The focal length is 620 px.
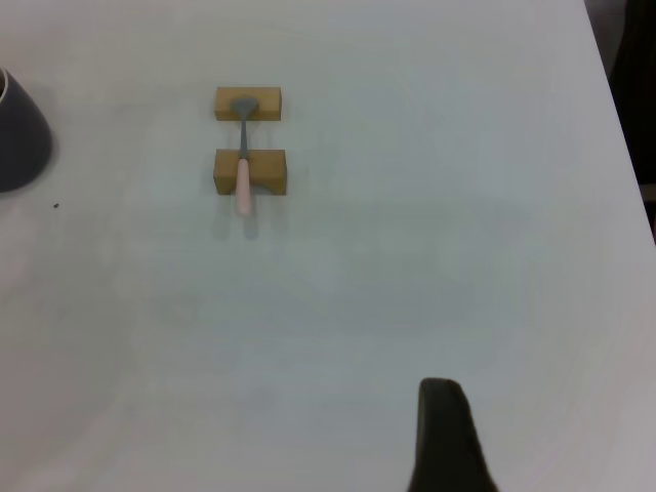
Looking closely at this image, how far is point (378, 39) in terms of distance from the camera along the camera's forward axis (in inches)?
25.67

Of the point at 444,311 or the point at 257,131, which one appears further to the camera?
the point at 257,131

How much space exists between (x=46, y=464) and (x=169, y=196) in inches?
9.30

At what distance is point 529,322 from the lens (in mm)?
498

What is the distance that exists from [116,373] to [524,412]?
0.306 m

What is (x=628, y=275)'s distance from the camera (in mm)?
519

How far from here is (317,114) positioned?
23.71 inches

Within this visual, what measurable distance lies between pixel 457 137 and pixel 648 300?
0.216 metres

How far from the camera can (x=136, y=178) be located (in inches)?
22.19

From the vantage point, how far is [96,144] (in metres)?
0.582

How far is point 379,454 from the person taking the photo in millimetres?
447

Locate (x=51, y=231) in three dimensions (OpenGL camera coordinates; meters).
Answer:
(-0.231, 0.018, -0.537)

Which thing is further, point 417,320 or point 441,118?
point 441,118

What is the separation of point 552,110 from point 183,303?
0.392 meters

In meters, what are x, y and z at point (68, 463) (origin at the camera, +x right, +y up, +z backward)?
(-0.179, -0.150, -0.443)

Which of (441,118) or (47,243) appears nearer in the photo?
(47,243)

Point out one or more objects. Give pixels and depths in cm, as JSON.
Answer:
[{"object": "pink spoon", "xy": [243, 173], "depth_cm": 52.6}]

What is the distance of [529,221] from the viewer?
0.544 meters
